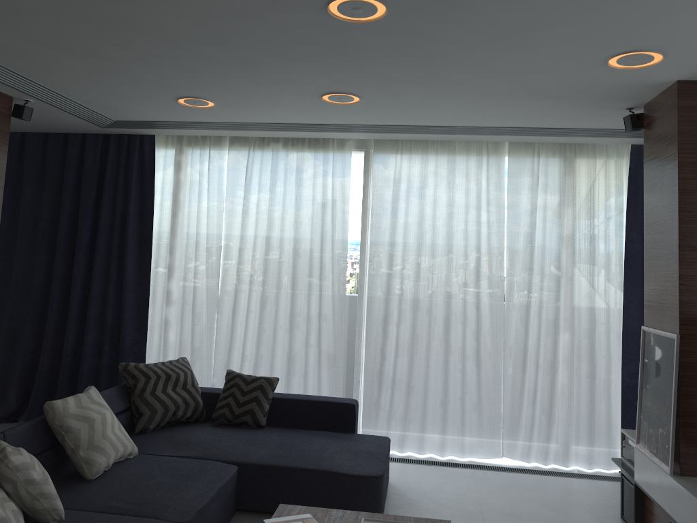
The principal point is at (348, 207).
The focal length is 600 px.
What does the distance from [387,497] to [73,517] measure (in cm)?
198

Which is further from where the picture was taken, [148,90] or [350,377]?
[350,377]

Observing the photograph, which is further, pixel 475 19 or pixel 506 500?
pixel 506 500

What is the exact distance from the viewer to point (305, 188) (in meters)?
5.22

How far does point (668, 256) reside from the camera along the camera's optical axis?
3262 mm

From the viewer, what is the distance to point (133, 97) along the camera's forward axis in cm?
411

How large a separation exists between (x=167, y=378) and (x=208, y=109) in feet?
6.31

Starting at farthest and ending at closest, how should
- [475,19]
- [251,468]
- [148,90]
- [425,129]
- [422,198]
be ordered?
[422,198], [425,129], [148,90], [251,468], [475,19]

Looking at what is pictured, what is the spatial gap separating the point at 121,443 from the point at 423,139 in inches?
123

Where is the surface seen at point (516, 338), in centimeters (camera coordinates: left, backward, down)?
(-135, -483, 105)

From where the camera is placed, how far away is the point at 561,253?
4.79 metres

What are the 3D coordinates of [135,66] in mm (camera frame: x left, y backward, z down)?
(1214, -3432, -807)

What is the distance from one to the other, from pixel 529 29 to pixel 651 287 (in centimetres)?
179

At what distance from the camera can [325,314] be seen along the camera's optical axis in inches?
199

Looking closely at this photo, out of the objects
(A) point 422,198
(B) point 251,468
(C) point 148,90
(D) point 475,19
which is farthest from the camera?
(A) point 422,198

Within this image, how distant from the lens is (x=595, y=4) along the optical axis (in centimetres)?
239

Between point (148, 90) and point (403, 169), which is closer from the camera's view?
point (148, 90)

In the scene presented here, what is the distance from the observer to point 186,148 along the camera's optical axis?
540 centimetres

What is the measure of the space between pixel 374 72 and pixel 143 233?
290cm

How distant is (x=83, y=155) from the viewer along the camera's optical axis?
5444 millimetres

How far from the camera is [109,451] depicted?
3234 mm

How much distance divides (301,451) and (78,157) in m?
3.35

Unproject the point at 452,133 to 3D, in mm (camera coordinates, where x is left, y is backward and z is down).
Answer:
(-813, -4707, -579)
